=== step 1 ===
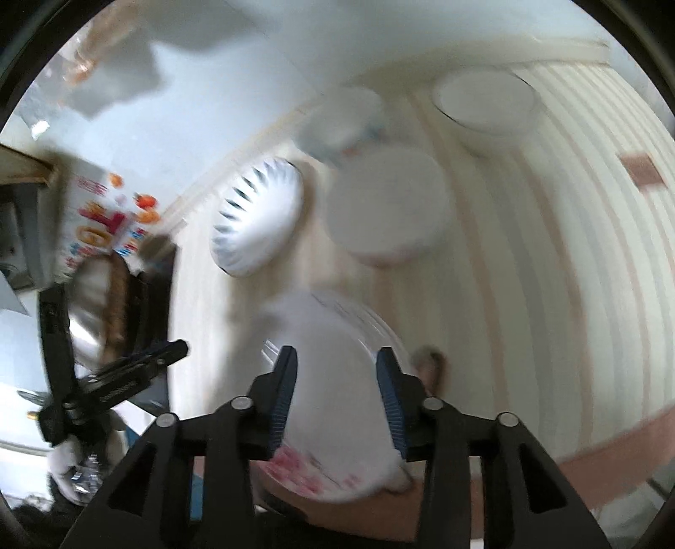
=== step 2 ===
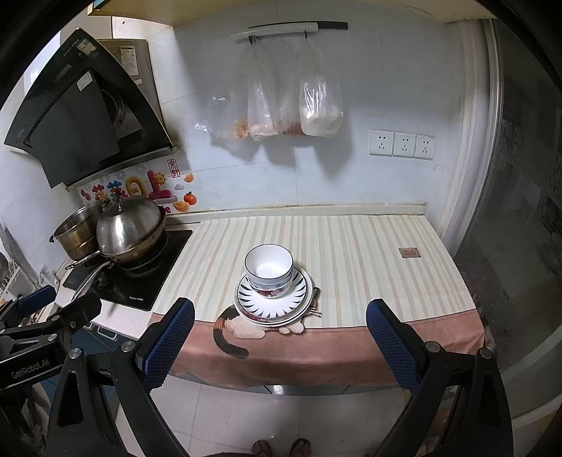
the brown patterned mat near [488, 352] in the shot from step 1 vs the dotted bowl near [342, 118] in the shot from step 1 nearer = brown patterned mat
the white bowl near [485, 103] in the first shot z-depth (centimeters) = 16.2
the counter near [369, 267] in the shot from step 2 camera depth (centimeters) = 58.7
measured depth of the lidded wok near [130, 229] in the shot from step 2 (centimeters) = 54.2
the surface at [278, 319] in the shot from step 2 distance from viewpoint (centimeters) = 46.9
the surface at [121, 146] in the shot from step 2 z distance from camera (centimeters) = 54.7
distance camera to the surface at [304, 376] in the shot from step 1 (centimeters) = 23.7
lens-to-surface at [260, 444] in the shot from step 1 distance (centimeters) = 6.4
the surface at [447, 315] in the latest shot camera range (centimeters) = 42.0
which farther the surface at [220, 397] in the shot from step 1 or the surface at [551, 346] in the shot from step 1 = surface at [220, 397] in the shot from step 1
